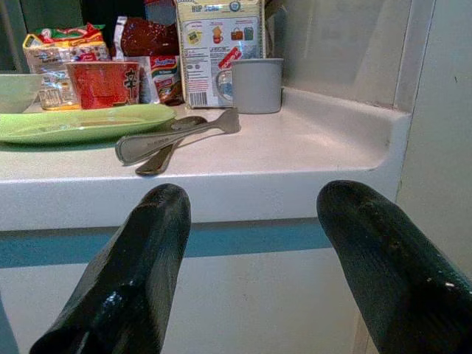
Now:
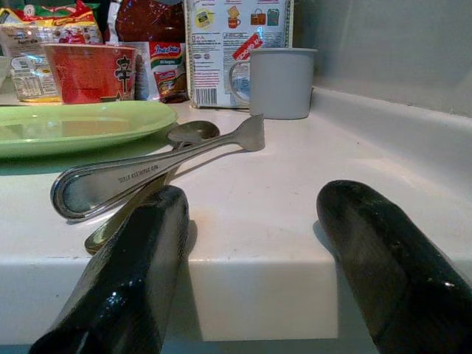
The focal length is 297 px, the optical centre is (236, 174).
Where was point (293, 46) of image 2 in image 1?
[266, 56]
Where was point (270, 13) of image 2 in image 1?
[246, 31]
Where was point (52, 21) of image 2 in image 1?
[68, 42]
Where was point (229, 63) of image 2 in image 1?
[216, 71]
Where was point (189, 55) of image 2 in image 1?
[183, 66]
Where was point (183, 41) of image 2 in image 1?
[177, 54]
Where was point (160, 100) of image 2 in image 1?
[160, 103]
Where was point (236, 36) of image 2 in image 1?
[220, 49]
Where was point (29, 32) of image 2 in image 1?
[51, 53]
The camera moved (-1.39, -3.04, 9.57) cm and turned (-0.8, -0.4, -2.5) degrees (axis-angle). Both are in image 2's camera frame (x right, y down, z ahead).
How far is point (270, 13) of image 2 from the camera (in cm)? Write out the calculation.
In image 1: (246, 31)
Lens distortion: small
Corrected for the turn = (246, 31) rotated by (0.8, 0.4, 2.5) degrees = (255, 26)
Parallax in x = 255 − 270 = -15 px
Pixels from centre = 255 − 236 = 19 px
Depth = (focal length × move right − pixels from centre × move ahead) / parallax = (297 × (-1.39) − 19 × 9.57) / (-15) = (-412.83 − 181.83) / (-15) = -594.66 / (-15) = 39.6 cm
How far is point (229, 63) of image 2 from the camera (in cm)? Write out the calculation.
In image 1: (216, 71)
Lens distortion: small
Corrected for the turn = (216, 71) rotated by (0.8, 0.4, 2.5) degrees = (223, 66)
Parallax in x = 223 − 229 = -6 px, too small to triangulate
Estimated depth ≈ 41.7 cm
